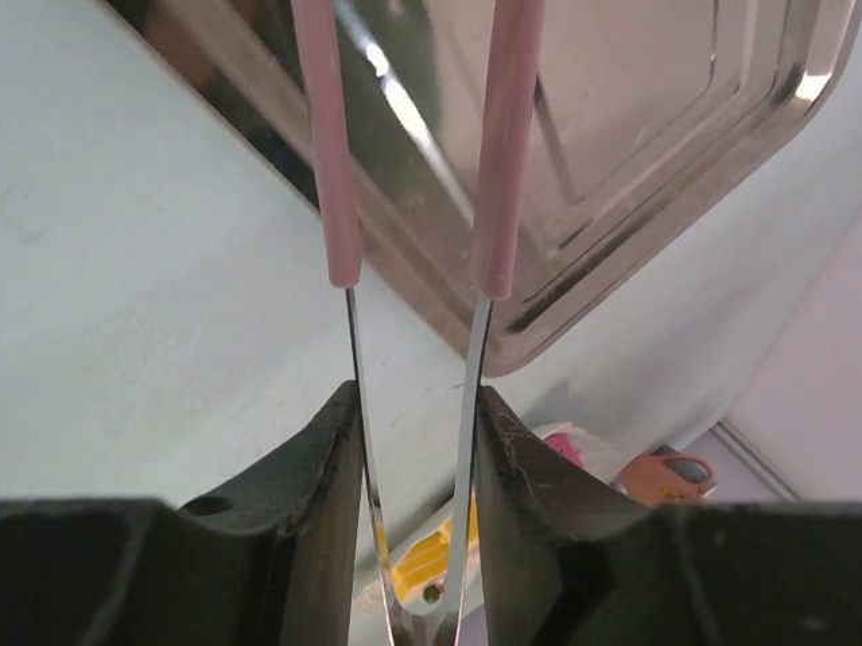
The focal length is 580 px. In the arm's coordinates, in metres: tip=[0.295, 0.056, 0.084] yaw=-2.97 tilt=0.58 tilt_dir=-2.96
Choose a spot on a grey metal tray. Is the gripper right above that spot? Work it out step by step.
Grey metal tray: pixel (686, 81)
Spot straight below the gripper: (294, 227)
Gap right in the image ≈ 0.190 m
Gap up in the image ≈ -0.003 m
Image right, in the arm's axes = (cos(yaw), sin(yaw)) = (cos(-2.97), sin(-2.97)) = (-0.985, -0.171)
Image up, in the arm's axes = (-sin(yaw), cos(yaw)) = (0.171, -0.985)
Move = gap right * image right + gap up * image up = 0.190 * (-0.985, -0.171) + (-0.003) * (0.171, -0.985) = (-0.188, -0.030) m
Target = tip + move = (0.295, 0.056) + (-0.188, -0.030) = (0.107, 0.026) m
Length of the move = sqrt((-0.188)^2 + (-0.030)^2) = 0.190 m
Lined up (within 0.02 m)? 0.190 >= 0.02, so no
